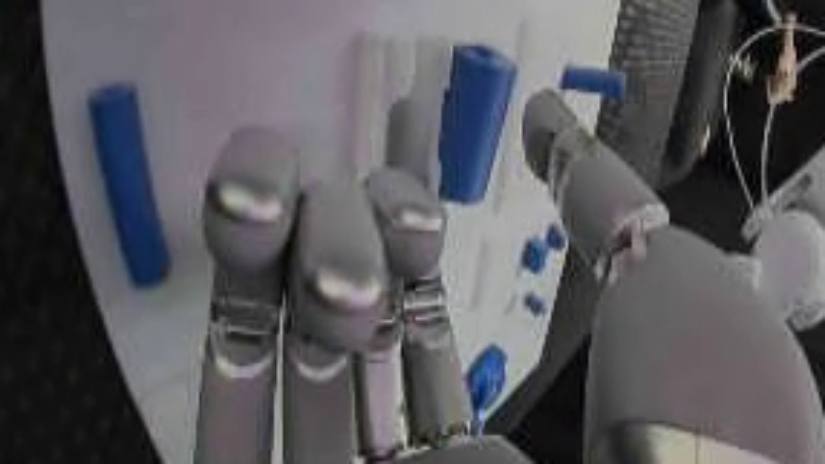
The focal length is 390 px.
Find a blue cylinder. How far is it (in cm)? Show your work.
Pixel: (483, 82)
Edge pixels: (442, 118), (499, 130)
Span in the image = sqrt((499 - 442)^2 + (130 - 118)^2) = 58 px
Real span: about 2.7 cm
Distance from the camera = focal length * real span / span in the image = 390 * 2.7 / 58 = 18.2 cm
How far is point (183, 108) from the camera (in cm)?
10.3
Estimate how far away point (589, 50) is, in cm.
30.2
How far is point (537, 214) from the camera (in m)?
0.32
